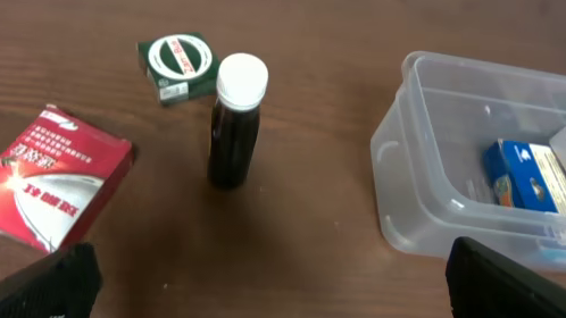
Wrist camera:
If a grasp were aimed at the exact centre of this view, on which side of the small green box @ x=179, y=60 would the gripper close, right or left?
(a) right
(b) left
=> (a)
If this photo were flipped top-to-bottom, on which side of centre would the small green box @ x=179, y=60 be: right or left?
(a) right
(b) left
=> (b)
